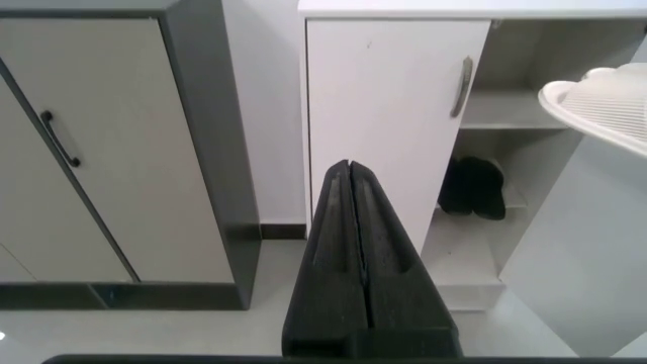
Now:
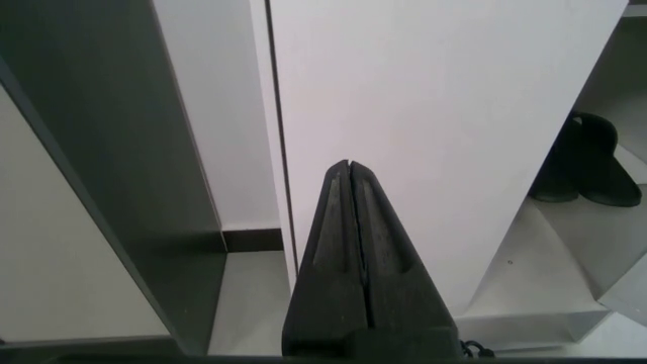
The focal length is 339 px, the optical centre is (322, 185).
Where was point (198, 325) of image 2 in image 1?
[247, 283]
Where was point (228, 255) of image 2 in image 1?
[262, 241]
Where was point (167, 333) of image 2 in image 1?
[233, 283]
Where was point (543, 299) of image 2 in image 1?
[464, 276]
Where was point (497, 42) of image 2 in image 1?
[408, 148]
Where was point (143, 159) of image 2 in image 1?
[231, 181]
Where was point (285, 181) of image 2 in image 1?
[312, 201]
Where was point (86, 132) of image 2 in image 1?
[216, 172]
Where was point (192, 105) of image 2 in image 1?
[251, 145]
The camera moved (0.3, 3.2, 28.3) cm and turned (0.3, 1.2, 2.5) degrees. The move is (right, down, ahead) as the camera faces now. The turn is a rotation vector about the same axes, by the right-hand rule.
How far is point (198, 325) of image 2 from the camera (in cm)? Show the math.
Same point in image 1: (247, 283)
Lens distortion: small
Corrected for the turn = (247, 283) rotated by (-0.3, -1.2, -2.5) degrees = (244, 289)
Shift in x = 244 - 198 = 46 px
Pixels from centre = 244 - 322 = -78 px
Depth = (focal length * move right - pixels from centre * move ahead) / shift = (339 * 0.3 - (-78) * 28.3) / 46 = (101.7 - (-2207.4)) / 46 = 2309.1 / 46 = 50.2 cm
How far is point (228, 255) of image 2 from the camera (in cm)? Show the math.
Same point in image 1: (262, 241)
Lens distortion: small
Corrected for the turn = (262, 241) rotated by (-0.3, -1.2, -2.5) degrees = (257, 246)
Shift in x = 257 - 228 = 29 px
Pixels from centre = 257 - 322 = -65 px
Depth = (focal length * move right - pixels from centre * move ahead) / shift = (339 * 0.3 - (-65) * 28.3) / 29 = (101.7 - (-1839.5)) / 29 = 1941.2 / 29 = 66.9 cm
